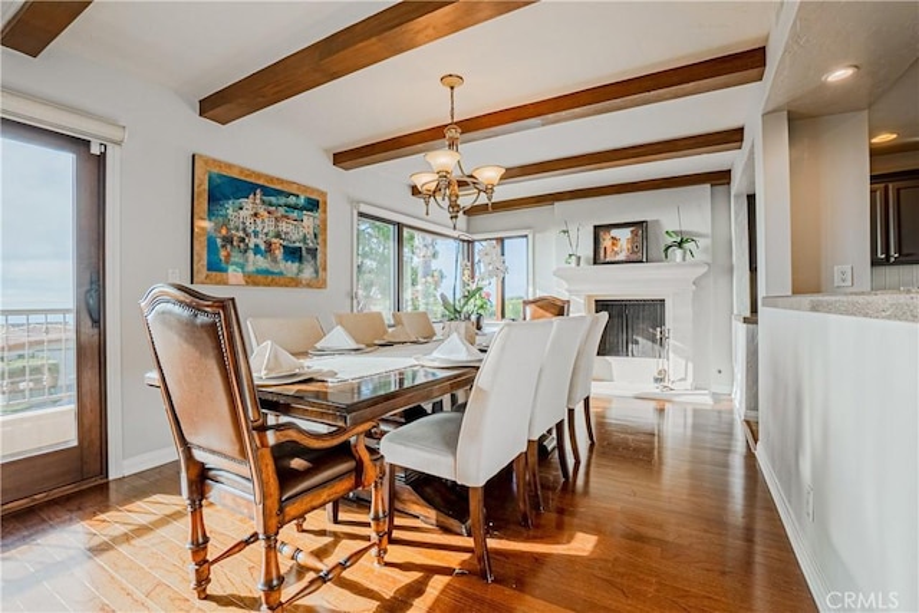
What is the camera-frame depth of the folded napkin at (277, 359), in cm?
170.4
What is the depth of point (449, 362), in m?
2.037
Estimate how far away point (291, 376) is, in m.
1.643
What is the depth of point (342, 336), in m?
2.654
